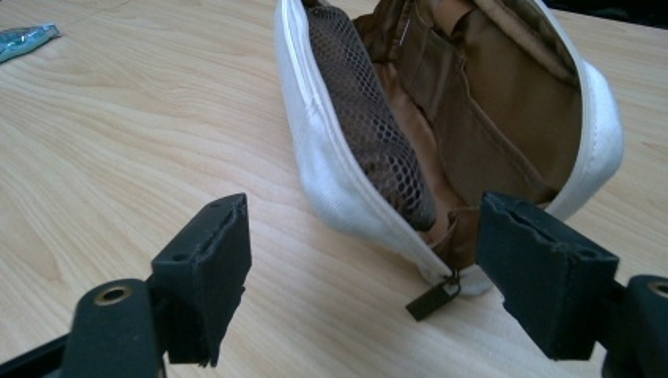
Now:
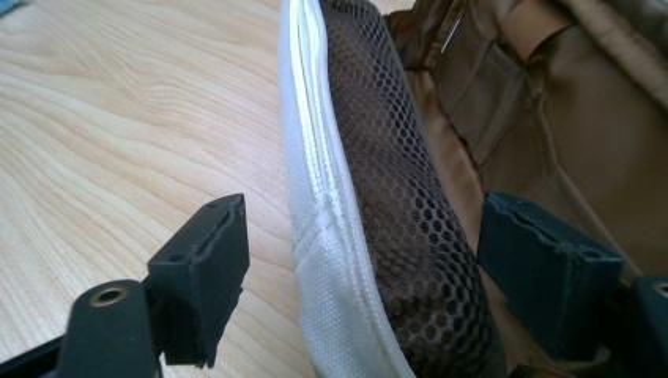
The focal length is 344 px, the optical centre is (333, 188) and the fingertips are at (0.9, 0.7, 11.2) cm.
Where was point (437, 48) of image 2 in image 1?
[396, 43]
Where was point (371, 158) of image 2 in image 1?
[343, 102]
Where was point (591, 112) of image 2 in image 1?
[490, 62]
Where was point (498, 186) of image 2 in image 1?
[444, 131]
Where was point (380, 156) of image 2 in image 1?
[350, 101]
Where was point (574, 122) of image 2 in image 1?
[481, 71]
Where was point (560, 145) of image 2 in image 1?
[473, 87]
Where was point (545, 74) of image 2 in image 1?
[465, 45]
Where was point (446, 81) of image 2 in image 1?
[404, 66]
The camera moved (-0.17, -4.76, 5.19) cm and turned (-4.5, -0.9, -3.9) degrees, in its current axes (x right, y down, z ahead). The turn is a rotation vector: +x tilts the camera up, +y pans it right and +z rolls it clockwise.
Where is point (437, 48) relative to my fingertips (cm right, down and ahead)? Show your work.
Same point in image 1: (396, 43)
Lens distortion: small
Without the rotation = (396, 43) rotated by (4.5, 0.9, 3.9) degrees = (415, 15)
Parallax in y = 15 - 48 = -33 px
Pixels from centre = 15 - 188 = -173 px
Depth = (focal length × move down - pixels from centre × move ahead) / parallax = (344 × (-4.76) - (-173) × 5.19) / (-33) = (-1637.44 - (-897.87)) / (-33) = -739.57 / (-33) = 22.4 cm
Right of the camera = (x - centre x) × depth / focal length = (437 - 333) × 22.4 / 344 = 6.8 cm
Down from the camera = (y - centre y) × depth / focal length = (48 - 188) × 22.4 / 344 = -9.1 cm
From the fingertips = (right, down, depth) - fingertips = (6.8, -9.1, 22.4) - (0.9, 0.7, 11.2) = (5.9, -9.8, 11.2) cm
Between the fingers? no
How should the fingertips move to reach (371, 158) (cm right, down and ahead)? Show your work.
Same point in image 1: (343, 102)
Lens distortion: small
Without the rotation = (343, 102) rotated by (4.5, 0.9, 3.9) degrees = (356, 74)
Parallax in y = 74 - 158 = -84 px
Pixels from centre = 74 - 188 = -114 px
Depth = (focal length × move down - pixels from centre × move ahead) / parallax = (344 × (-4.76) - (-114) × 5.19) / (-84) = (-1637.44 - (-591.66)) / (-84) = -1045.78 / (-84) = 12.4 cm
Right of the camera = (x - centre x) × depth / focal length = (371 - 333) × 12.4 / 344 = 1.4 cm
Down from the camera = (y - centre y) × depth / focal length = (158 - 188) × 12.4 / 344 = -1.1 cm
From the fingertips = (right, down, depth) - fingertips = (1.4, -1.1, 12.4) - (0.9, 0.7, 11.2) = (0.5, -1.8, 1.2) cm
Between the fingers? no
